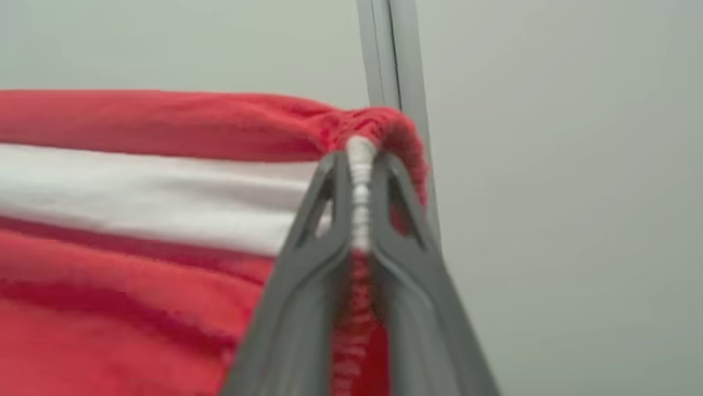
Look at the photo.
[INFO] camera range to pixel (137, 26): 73 cm
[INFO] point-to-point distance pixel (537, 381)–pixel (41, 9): 86 cm
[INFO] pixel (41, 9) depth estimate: 78 cm
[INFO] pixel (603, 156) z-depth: 57 cm
